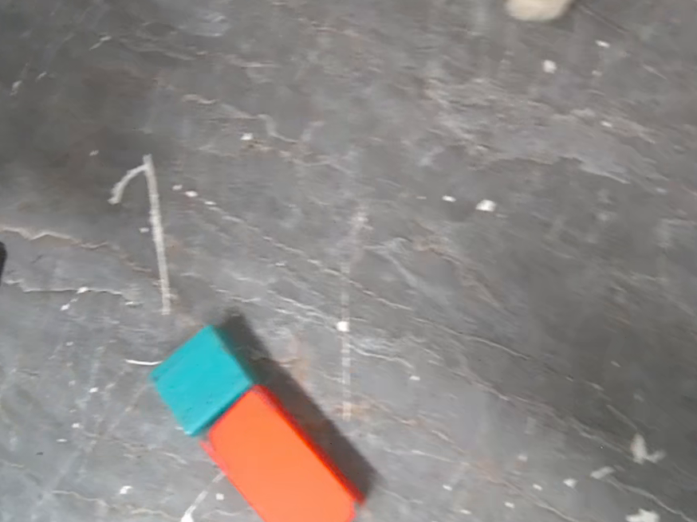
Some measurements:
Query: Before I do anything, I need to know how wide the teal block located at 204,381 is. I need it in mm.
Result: 30
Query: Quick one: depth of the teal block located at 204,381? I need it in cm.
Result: 21
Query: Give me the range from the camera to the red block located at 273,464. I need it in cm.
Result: 20
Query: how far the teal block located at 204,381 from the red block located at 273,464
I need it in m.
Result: 0.04
